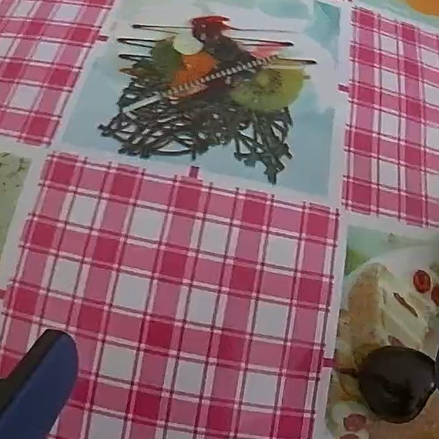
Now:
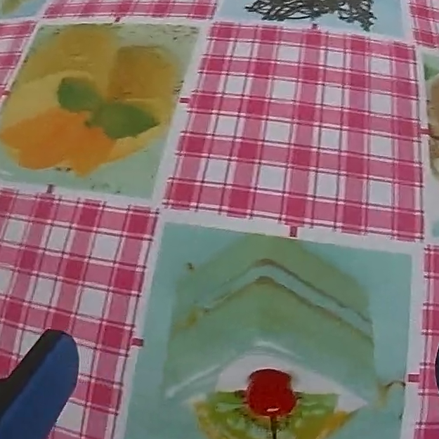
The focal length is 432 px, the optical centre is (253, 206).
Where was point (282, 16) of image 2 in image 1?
[149, 148]
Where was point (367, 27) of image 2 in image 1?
[274, 173]
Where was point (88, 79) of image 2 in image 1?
out of view
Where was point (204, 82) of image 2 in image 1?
[26, 265]
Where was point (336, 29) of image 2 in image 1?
[225, 179]
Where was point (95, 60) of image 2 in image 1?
out of view
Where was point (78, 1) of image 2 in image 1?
out of view
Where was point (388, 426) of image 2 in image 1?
out of view
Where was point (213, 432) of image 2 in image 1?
out of view
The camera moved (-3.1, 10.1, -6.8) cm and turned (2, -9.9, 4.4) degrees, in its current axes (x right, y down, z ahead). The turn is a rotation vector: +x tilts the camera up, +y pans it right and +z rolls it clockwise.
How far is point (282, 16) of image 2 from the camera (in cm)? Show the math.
Same point in image 1: (149, 148)
Lens distortion: too large to triangulate
Depth ≈ 24.6 cm
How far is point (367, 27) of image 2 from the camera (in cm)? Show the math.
Same point in image 1: (274, 173)
Lens distortion: too large to triangulate
Depth ≈ 24.1 cm
